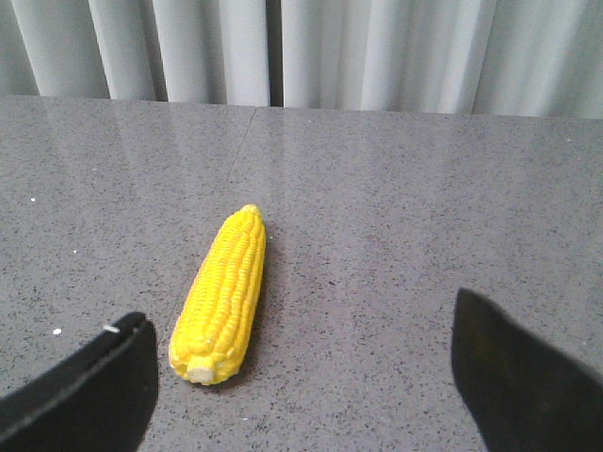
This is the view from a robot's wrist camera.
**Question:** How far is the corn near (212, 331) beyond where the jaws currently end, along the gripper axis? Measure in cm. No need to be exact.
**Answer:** Something like 15 cm.

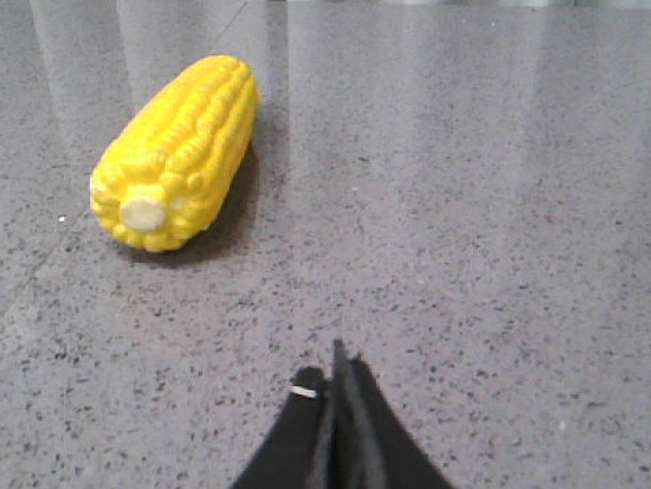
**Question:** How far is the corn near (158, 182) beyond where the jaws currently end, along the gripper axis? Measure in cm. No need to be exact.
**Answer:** Something like 14 cm.

